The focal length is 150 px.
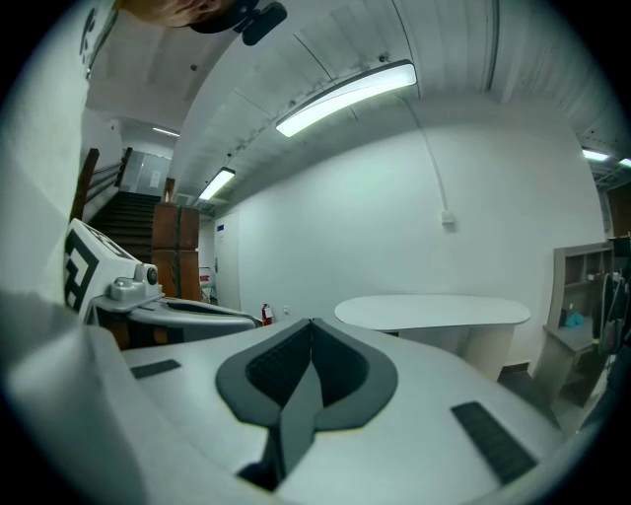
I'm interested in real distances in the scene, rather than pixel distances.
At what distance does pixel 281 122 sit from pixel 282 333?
1.494m

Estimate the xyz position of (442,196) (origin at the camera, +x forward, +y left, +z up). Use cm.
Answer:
(90.3, -98.4, 40.0)

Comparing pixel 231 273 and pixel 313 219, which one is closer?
pixel 313 219

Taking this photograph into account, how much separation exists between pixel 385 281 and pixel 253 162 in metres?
2.440

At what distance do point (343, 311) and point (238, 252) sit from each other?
241.6cm

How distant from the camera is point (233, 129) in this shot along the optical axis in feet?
4.417

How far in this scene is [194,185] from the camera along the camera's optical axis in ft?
7.896

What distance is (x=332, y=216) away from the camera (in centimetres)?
148.3

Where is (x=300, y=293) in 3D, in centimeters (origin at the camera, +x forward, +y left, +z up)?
(173.6, 17.0, -53.8)

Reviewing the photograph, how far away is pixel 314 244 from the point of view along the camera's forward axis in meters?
1.618

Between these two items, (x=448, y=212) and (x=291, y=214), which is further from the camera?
(x=291, y=214)

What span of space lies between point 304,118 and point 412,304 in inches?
63.95

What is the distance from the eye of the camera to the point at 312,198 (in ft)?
5.374

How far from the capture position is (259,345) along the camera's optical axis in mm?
63

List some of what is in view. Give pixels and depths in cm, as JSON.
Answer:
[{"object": "desk", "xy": [433, 312], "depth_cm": 67.2}]

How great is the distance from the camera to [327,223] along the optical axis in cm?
151.7

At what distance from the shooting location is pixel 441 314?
0.622 m
